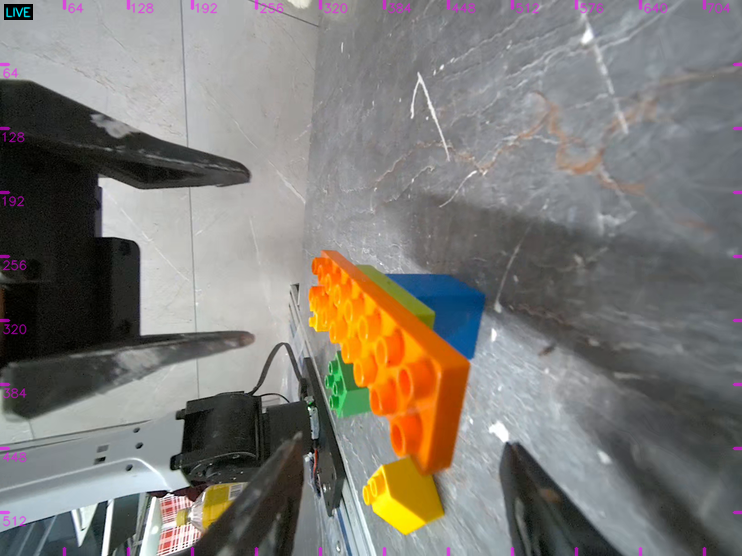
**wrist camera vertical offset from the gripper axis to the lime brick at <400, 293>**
up by 1.0 inches

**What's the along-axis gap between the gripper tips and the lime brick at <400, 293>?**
2.0 inches

